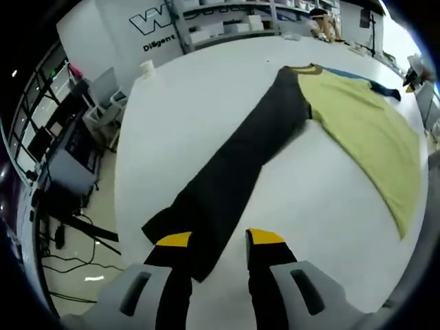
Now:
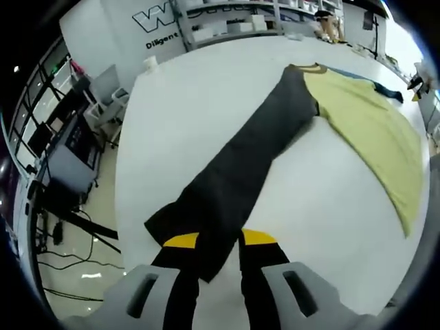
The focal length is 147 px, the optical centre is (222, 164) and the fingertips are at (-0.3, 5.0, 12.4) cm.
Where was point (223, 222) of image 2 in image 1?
[214, 225]
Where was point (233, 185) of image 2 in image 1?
[224, 190]
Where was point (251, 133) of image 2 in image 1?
[243, 138]
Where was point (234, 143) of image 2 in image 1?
[225, 149]
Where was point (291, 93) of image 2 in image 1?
[284, 96]
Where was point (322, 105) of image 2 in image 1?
[315, 108]
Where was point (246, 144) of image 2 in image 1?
[237, 150]
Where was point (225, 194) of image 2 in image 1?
[216, 199]
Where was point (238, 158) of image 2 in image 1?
[228, 164]
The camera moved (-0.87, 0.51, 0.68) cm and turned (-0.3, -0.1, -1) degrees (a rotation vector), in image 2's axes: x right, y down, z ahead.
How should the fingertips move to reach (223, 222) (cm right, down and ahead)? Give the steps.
Match in image 1: (214, 225)
Lens distortion: small
Without the rotation = (214, 225) rotated by (0.3, 0.1, 1) degrees = (213, 224)
Shift in x = 213 - 223 = -10 px
Pixels from centre = 213 - 222 = -9 px
Depth = (focal length * move right - pixels from centre * move ahead) / shift = (147 * (-0.87) - (-9) * 0.68) / (-10) = (-127.89 - (-6.12)) / (-10) = -121.77 / (-10) = 12.2 cm
Right of the camera: about 0.1 cm
Down from the camera: about 5.1 cm
Offset = (right, down, depth) - fingertips = (0.1, 5.1, 12.2) - (-0.3, 5.0, 12.4) = (0.4, 0.1, -0.2) cm
Would the fingertips close on that exact spot? yes
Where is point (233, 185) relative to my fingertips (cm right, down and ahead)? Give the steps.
Match in image 1: (224, 190)
Lens distortion: small
Without the rotation = (224, 190) rotated by (0.3, 0.1, 1) degrees = (224, 189)
Shift in x = 224 - 233 = -9 px, too small to triangulate
Depth: about 14.7 cm
Right of the camera = (x - centre x) * depth / focal length = (233 - 222) * 14.7 / 147 = 1.1 cm
Down from the camera = (y - centre y) * depth / focal length = (185 - 164) * 14.7 / 147 = 2.1 cm
Offset = (right, down, depth) - fingertips = (1.1, 2.1, 14.7) - (-0.3, 5.0, 12.4) = (1.4, -2.9, 2.3) cm
Would the fingertips close on that exact spot? no
